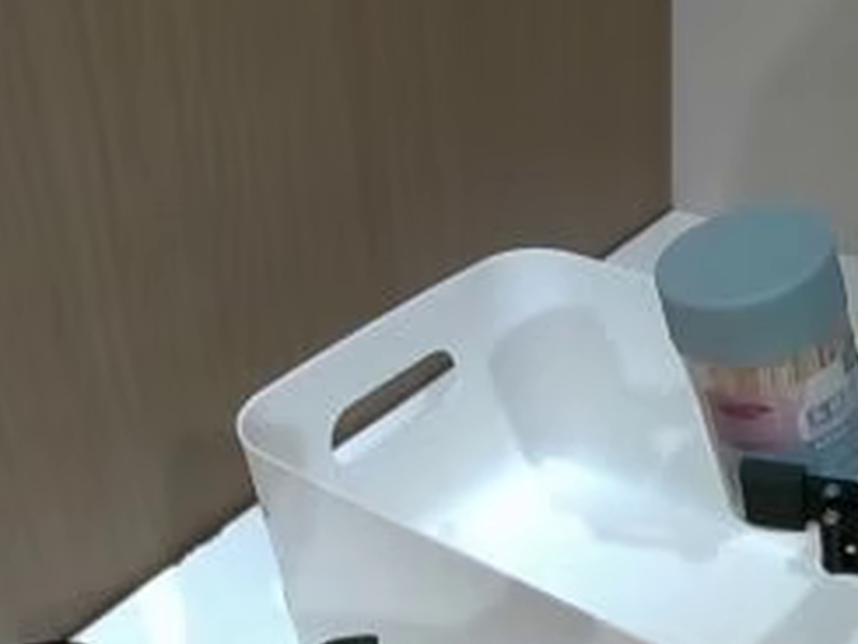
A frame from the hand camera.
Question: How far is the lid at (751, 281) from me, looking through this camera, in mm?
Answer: Roughly 355 mm from the viewpoint.

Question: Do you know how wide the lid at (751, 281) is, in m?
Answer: Just about 0.047 m.

